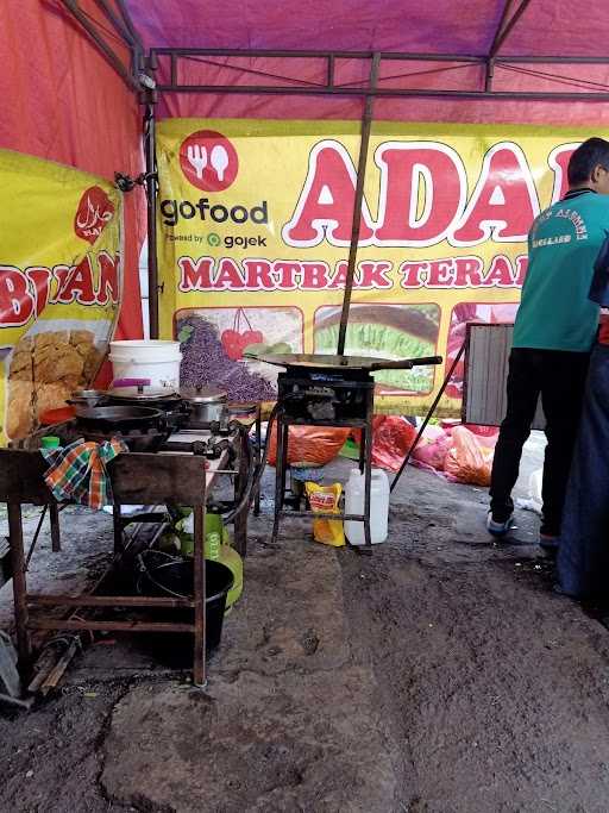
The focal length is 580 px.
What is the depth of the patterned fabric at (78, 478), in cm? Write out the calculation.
Edge pixels: (40, 449), (126, 449)
Physical size ≈ 29.4 cm
Size in the image = 126 - 40 = 86 px
Depth = focal length × physical size / size in the image = 580 × 29.4 / 86 = 198.3 cm
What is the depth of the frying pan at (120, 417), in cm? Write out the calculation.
Edge pixels: (76, 419), (163, 416)
Physical size ≈ 34.6 cm
Size in the image = √((163 - 76)² + (419 - 416)²) = 87 px
Depth = focal length × physical size / size in the image = 580 × 34.6 / 87 = 230.7 cm
